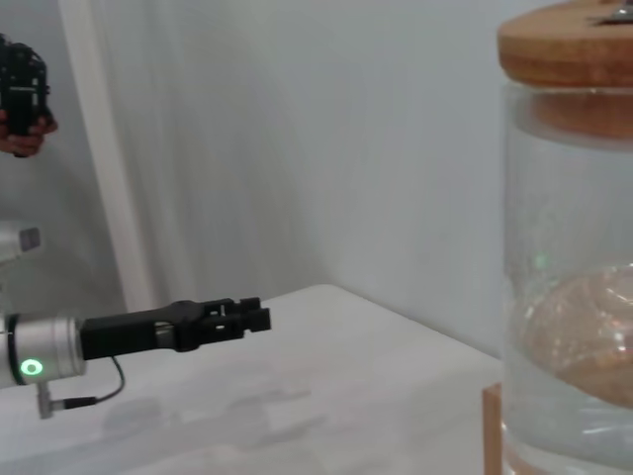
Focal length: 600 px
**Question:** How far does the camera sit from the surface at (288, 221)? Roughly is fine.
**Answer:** 940 millimeters.

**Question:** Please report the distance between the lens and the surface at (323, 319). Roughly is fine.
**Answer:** 792 millimeters.

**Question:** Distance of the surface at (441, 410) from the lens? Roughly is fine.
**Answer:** 579 millimeters.

